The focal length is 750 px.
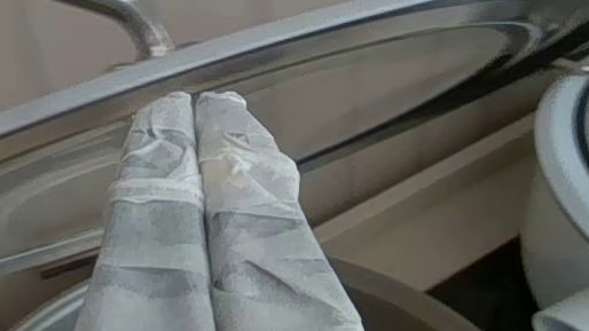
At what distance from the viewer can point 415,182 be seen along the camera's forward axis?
0.59 m

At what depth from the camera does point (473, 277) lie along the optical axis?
553 mm

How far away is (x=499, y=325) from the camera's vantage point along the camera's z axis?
1.730 feet

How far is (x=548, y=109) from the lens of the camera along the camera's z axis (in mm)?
518

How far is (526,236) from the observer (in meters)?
0.55

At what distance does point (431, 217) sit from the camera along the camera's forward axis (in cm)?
58.7

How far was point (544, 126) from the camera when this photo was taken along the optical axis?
1.666ft

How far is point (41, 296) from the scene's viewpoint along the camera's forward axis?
465mm

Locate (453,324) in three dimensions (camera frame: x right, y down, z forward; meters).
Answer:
(0.077, 0.081, 0.404)

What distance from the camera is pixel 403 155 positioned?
600 mm

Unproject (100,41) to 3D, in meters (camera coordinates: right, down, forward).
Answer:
(-0.106, -0.068, 0.398)
